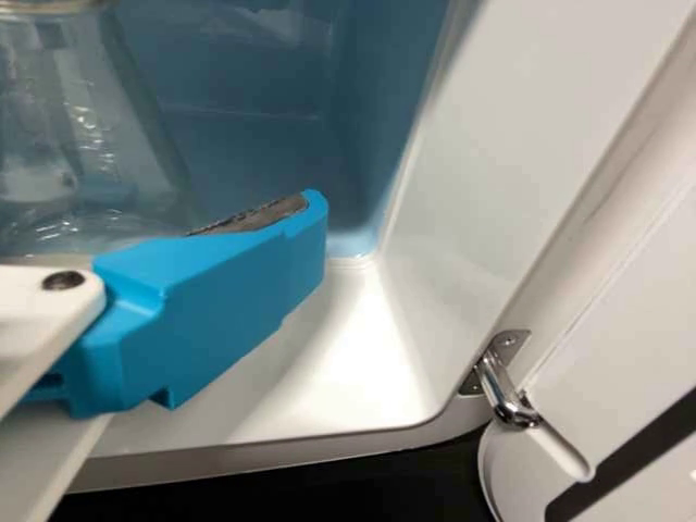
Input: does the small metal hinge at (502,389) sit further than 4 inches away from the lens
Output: Yes
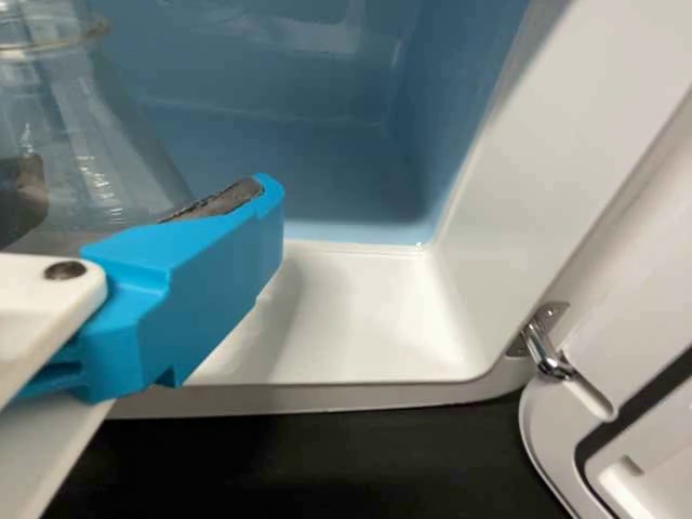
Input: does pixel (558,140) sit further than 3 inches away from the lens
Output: Yes
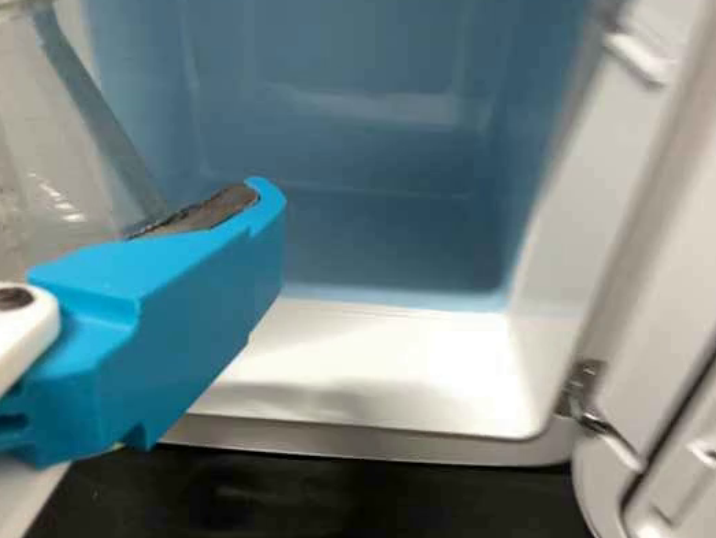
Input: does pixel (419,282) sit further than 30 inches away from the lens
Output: No
